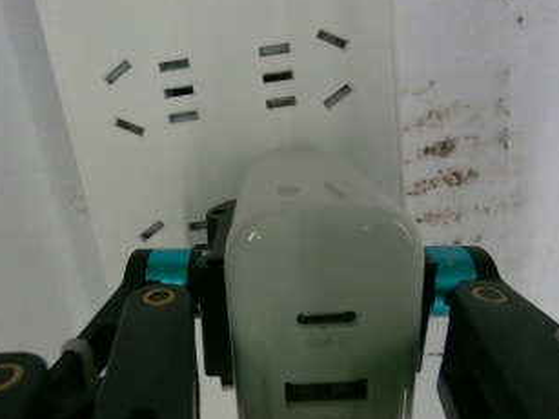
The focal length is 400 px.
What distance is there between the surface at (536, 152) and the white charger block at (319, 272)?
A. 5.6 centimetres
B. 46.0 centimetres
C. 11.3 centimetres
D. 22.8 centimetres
C.
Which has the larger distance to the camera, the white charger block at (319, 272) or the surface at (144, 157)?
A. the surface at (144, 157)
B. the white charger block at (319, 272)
A.
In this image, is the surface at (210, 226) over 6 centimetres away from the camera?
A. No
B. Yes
B.
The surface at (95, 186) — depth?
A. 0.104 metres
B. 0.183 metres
A.
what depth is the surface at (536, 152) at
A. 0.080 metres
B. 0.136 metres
B.
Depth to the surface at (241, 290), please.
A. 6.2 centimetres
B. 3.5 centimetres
A.
